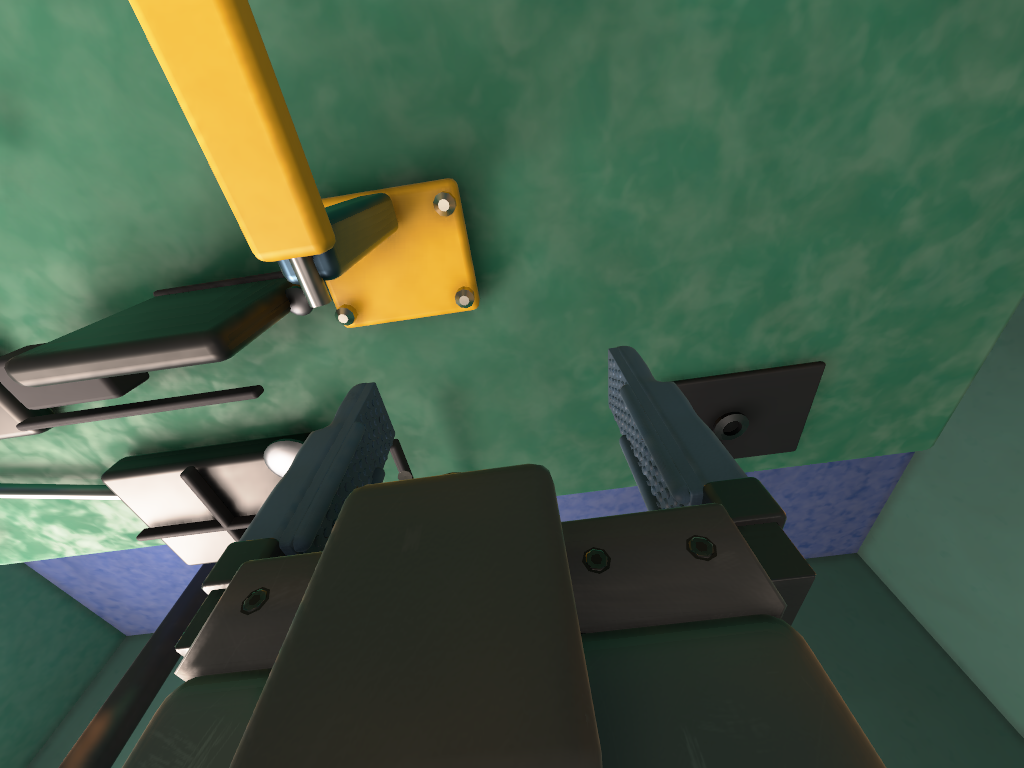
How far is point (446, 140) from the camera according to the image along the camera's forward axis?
26.9 cm

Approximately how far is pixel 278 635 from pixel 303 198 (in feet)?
0.49

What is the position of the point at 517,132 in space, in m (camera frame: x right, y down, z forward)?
(0.004, -0.180, 0.268)

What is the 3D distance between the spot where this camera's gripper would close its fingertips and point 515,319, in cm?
19.6

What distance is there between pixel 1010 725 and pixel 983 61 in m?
2.23

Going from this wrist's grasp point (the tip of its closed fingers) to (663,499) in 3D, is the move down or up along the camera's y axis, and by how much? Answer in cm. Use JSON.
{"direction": "down", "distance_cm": 2.8}

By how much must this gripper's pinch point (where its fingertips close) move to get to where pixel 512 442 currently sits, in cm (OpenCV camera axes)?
(0.7, 6.2, 26.3)

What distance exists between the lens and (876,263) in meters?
0.33

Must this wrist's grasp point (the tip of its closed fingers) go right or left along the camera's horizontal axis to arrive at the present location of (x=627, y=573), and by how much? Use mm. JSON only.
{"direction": "right", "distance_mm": 26}

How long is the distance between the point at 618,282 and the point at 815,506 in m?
1.91

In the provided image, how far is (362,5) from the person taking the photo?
23.1 cm

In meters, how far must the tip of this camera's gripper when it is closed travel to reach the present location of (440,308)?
0.18

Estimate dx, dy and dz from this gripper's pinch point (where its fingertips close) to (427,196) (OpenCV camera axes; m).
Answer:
(-0.054, -0.139, 0.112)

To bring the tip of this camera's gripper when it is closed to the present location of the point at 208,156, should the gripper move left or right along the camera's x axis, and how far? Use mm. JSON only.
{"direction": "left", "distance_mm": 104}

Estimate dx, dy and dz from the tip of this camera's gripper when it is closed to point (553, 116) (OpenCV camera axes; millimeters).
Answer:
(36, -193, 106)

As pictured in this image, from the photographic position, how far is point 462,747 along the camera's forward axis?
0.098 feet

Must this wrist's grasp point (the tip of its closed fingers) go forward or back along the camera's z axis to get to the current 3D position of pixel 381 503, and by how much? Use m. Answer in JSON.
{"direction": "back", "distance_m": 0.105}

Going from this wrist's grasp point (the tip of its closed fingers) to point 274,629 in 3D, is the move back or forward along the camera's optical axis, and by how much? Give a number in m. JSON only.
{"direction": "back", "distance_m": 0.096}

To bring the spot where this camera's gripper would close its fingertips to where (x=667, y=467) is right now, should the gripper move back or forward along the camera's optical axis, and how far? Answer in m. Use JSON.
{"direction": "back", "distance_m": 0.065}

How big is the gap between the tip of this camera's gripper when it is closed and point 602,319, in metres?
0.22
